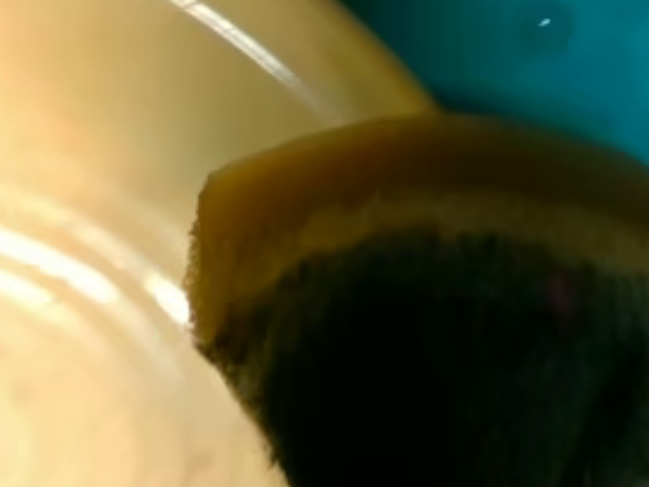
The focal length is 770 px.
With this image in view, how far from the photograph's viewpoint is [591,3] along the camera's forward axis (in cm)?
9.9

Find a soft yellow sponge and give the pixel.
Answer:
(503, 341)

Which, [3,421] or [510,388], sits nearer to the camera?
[510,388]

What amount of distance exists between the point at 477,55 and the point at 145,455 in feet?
0.26

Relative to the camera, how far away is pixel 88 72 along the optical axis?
0.10 meters

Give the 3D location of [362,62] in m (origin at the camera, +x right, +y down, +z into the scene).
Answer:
(0.005, -0.022, 0.091)

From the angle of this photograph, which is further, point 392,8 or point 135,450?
point 135,450

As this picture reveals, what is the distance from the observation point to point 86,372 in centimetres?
11.6

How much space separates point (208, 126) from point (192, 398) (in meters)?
0.04

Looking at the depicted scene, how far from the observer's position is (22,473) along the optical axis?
128 mm

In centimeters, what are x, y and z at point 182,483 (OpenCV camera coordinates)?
(-2.1, 3.7, 12.6)

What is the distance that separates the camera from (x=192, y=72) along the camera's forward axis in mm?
93

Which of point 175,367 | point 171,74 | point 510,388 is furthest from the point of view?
point 175,367

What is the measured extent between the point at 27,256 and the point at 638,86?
8.7cm

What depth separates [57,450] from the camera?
12.4 cm

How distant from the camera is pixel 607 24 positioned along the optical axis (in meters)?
0.10

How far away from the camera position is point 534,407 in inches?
2.55
